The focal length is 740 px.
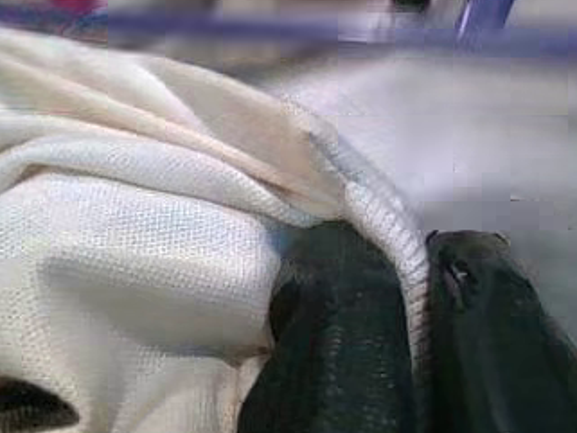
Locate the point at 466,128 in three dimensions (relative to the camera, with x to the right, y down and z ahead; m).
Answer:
(0.073, -0.036, 0.292)

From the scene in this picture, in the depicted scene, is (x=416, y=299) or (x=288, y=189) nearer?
(x=416, y=299)

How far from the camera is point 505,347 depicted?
0.065 meters

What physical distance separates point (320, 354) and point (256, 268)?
1.07 inches

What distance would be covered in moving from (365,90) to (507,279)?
0.850 ft

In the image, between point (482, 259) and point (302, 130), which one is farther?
point (302, 130)

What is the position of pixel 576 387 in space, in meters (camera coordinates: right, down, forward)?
(0.025, 0.015, 0.063)

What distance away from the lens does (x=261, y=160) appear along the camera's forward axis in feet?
0.346

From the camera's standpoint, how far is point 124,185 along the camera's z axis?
0.333 feet

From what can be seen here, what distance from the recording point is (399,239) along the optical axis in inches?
3.30

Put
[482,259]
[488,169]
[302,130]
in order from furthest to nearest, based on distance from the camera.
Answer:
[488,169]
[302,130]
[482,259]

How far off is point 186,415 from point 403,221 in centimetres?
3.3

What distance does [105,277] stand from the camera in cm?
8.8

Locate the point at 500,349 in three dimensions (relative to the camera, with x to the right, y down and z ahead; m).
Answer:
(0.019, 0.012, 0.064)

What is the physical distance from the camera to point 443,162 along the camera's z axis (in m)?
0.284

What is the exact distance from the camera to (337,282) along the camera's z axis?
0.240 feet

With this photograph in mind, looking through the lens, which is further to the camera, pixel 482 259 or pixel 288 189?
pixel 288 189

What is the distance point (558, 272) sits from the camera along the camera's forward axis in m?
0.237

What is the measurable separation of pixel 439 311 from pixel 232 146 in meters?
0.048

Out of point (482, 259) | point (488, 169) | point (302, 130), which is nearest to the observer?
point (482, 259)

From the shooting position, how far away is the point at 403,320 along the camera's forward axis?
0.234 ft

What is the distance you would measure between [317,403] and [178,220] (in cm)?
4.1
